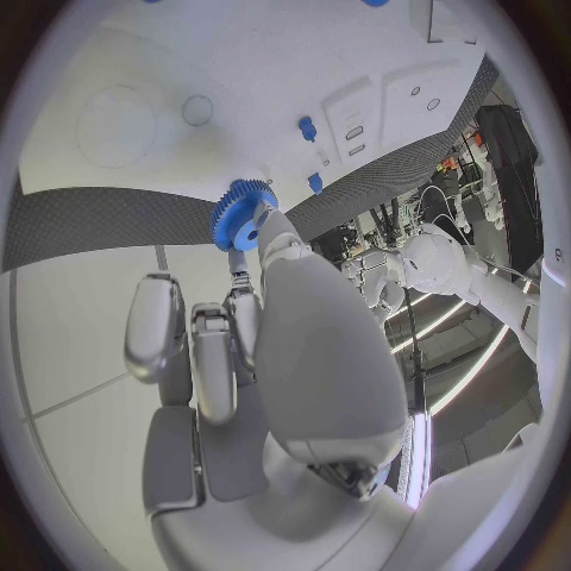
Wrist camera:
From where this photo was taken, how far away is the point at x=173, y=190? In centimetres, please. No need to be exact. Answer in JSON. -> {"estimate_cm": 15}
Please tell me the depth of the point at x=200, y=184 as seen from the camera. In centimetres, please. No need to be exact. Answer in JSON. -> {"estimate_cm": 16}
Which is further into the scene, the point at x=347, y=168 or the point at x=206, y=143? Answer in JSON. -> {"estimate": "point at x=347, y=168"}
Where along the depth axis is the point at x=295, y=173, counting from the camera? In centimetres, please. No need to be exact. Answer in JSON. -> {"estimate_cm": 22}
